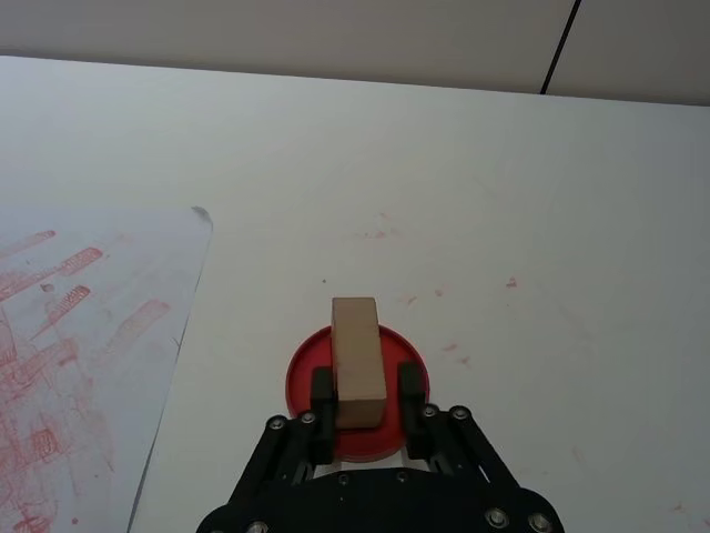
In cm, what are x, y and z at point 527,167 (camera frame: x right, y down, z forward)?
(12.1, -7.0, 30.4)

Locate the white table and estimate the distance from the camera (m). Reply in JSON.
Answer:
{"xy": [499, 168], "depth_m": 0.303}

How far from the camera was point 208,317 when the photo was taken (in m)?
0.222

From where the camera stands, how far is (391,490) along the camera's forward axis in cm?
10.6

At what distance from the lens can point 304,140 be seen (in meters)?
0.314

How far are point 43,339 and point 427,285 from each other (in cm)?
19.5

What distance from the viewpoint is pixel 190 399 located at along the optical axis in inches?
7.62

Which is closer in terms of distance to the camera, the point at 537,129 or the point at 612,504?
the point at 612,504

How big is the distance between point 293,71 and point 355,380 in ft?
1.013

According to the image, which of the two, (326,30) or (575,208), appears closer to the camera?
(575,208)

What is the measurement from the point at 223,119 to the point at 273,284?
0.523 feet

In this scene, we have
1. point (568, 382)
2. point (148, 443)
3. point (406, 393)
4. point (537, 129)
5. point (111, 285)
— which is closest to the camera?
point (406, 393)

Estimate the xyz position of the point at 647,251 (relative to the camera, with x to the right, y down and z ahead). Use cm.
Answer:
(17.5, -0.9, 25.9)

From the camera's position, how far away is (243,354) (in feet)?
0.685

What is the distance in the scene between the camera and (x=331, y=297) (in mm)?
234

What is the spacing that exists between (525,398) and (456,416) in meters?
0.069

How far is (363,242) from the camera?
258mm

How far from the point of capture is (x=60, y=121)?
317 mm
